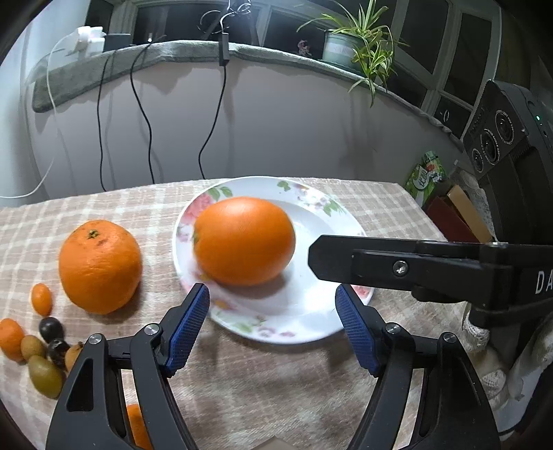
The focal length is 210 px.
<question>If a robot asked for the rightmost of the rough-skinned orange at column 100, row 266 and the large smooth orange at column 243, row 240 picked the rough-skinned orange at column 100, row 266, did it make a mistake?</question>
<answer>yes</answer>
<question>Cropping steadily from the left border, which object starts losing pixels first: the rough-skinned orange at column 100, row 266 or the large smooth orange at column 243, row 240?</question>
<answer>the rough-skinned orange</answer>
